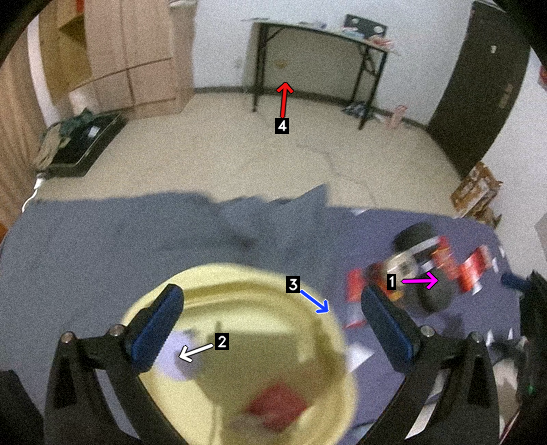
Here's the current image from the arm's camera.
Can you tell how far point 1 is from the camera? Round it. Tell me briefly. Looks like 21 cm.
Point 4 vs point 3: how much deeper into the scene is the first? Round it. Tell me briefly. Something like 131 cm.
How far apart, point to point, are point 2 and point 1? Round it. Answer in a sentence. It comes to 34 cm.
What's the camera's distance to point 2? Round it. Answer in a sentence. I'd estimate 19 cm.
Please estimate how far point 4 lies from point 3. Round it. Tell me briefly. Best guess: 187 cm.
